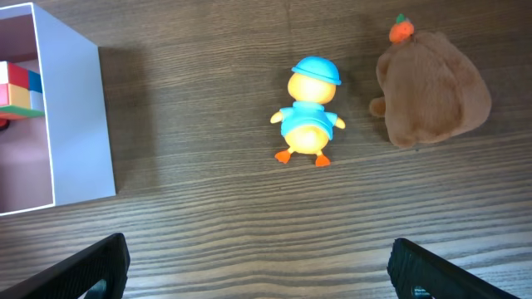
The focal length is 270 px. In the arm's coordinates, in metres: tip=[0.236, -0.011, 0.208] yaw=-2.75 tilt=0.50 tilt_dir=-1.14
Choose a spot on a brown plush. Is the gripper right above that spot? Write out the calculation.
Brown plush: at (433, 106)
Spot straight below the gripper: (268, 192)
Error right in the picture ≈ 0.148 m
Error up in the picture ≈ 0.083 m
Picture right, in the arm's axes = (cos(yaw), sin(yaw)) = (cos(-2.75), sin(-2.75)) = (-0.924, -0.382)
Picture up, in the arm's axes = (-sin(yaw), cos(yaw)) = (0.382, -0.924)
Move = error right × picture right + error up × picture up = 0.148 × (-0.924, -0.382) + 0.083 × (0.382, -0.924) = (-0.105, -0.133) m
New position = tip + move = (0.236, -0.011) + (-0.105, -0.133) = (0.131, -0.144) m
Distance to move = √((-0.105)² + (-0.133)²) = 0.169 m
Lined up (within 0.02 m)? 0.169 ≥ 0.02, so no
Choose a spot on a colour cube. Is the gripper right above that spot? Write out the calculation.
Colour cube: at (21, 87)
Spot straight below the gripper: (268, 192)
Error right in the picture ≈ -0.275 m
Error up in the picture ≈ 0.117 m
Picture right, in the arm's axes = (cos(yaw), sin(yaw)) = (cos(-2.75), sin(-2.75)) = (-0.924, -0.382)
Picture up, in the arm's axes = (-sin(yaw), cos(yaw)) = (0.382, -0.924)
Move = error right × picture right + error up × picture up = -0.275 × (-0.924, -0.382) + 0.117 × (0.382, -0.924) = (0.299, -0.003) m
New position = tip + move = (0.236, -0.011) + (0.299, -0.003) = (0.535, -0.014) m
Distance to move = √(0.299² + (-0.003)²) = 0.299 m
Lined up (within 0.02 m)? 0.299 ≥ 0.02, so no
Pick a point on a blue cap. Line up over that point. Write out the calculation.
Blue cap: at (314, 66)
Spot straight below the gripper: (268, 192)
Error right in the picture ≈ 0.047 m
Error up in the picture ≈ 0.130 m
Picture right, in the arm's axes = (cos(yaw), sin(yaw)) = (cos(-2.75), sin(-2.75)) = (-0.924, -0.382)
Picture up, in the arm's axes = (-sin(yaw), cos(yaw)) = (0.382, -0.924)
Move = error right × picture right + error up × picture up = 0.047 × (-0.924, -0.382) + 0.130 × (0.382, -0.924) = (0.006, -0.138) m
New position = tip + move = (0.236, -0.011) + (0.006, -0.138) = (0.242, -0.149) m
Distance to move = √(0.006² + (-0.138)²) = 0.138 m
Lined up to begin with (within 0.02 m)? 0.138 ≥ 0.02, so no
